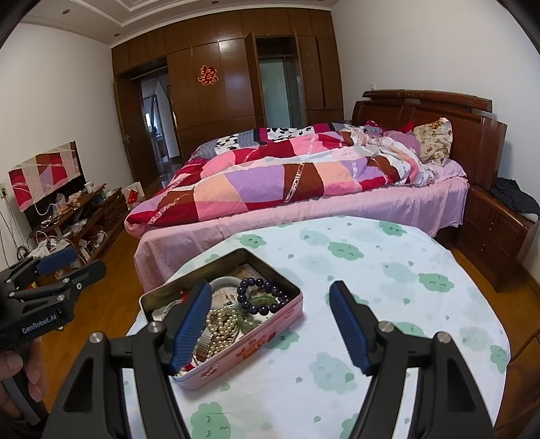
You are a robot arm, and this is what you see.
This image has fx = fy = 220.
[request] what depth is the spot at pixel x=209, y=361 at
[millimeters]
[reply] In this image, the depth of the spot at pixel x=209, y=361 is roughly 187 mm.
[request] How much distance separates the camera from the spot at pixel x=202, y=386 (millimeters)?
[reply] From where the picture was taken, the spot at pixel x=202, y=386 is about 192 mm away.
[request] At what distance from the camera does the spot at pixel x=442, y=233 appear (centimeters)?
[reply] Seen from the camera, the spot at pixel x=442, y=233 lies at a depth of 108 cm.
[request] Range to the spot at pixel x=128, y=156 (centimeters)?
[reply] In this image, the depth of the spot at pixel x=128, y=156 is roughly 274 cm.
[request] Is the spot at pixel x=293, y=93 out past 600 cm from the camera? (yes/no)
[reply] no
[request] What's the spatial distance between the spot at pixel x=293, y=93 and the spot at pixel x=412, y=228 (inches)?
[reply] Measured in 3D, the distance from the spot at pixel x=293, y=93 to the spot at pixel x=412, y=228 is 141 in.
